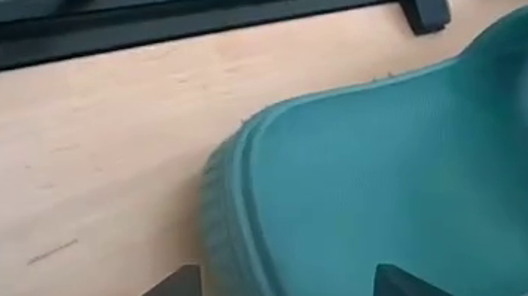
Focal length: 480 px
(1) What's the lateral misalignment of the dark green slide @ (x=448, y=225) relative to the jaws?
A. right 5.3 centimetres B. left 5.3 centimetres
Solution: A
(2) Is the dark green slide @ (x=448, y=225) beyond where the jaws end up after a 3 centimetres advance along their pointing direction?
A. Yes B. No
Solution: A
